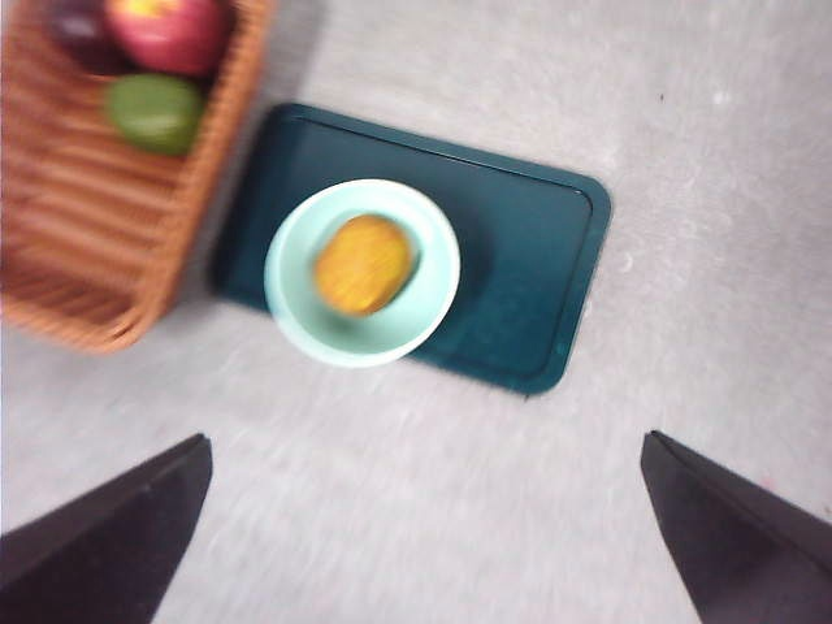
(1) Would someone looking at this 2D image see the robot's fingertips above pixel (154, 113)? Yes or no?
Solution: no
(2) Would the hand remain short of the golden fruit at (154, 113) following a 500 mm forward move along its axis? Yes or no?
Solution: no
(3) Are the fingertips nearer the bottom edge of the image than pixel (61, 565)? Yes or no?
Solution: no
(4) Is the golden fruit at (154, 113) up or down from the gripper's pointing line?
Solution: up
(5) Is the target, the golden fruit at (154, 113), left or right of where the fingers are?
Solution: left
